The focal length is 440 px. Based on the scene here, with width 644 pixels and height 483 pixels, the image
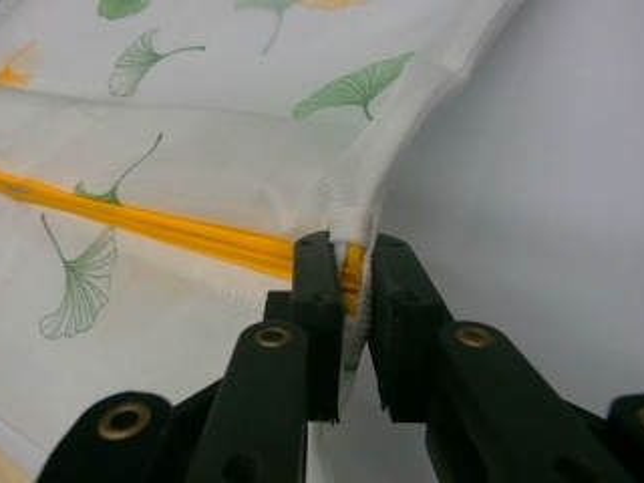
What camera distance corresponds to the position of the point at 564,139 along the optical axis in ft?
0.497

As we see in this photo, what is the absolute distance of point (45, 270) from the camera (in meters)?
0.201

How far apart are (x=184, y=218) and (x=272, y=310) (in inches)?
3.94

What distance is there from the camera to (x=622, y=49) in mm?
161

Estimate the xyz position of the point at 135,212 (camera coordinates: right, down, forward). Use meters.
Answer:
(-0.080, -0.012, 0.184)

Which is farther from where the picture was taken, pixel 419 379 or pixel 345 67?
pixel 345 67

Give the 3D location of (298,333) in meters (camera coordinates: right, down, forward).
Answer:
(-0.004, 0.015, 0.072)

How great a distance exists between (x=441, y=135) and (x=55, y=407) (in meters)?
0.185

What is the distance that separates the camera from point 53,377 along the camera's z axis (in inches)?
6.95

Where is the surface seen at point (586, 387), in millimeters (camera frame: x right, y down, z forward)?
(70, 39, 118)

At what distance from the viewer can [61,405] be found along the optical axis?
6.65 inches

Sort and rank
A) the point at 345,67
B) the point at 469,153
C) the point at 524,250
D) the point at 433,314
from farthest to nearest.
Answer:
the point at 345,67 → the point at 469,153 → the point at 524,250 → the point at 433,314

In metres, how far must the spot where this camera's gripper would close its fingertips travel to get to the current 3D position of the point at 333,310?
0.037

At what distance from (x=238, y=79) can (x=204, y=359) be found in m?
0.138

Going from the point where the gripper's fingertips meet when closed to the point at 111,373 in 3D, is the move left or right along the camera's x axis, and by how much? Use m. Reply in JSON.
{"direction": "left", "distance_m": 0.087}

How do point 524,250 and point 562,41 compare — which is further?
point 562,41

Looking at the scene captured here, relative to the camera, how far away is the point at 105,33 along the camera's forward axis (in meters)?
0.280

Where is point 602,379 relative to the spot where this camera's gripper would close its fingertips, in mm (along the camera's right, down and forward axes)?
(69, 30, 5)

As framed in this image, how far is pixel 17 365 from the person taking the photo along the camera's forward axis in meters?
0.185

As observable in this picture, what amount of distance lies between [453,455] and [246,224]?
116 millimetres

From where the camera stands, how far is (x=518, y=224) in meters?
0.143

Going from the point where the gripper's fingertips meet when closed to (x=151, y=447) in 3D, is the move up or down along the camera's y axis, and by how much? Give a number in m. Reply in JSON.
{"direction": "down", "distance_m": 0.019}

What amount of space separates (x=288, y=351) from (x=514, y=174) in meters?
0.116

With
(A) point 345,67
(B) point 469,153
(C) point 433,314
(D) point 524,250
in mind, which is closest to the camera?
(C) point 433,314

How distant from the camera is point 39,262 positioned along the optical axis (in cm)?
20.4

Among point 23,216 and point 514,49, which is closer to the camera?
point 514,49

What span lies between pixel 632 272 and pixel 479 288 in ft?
0.136
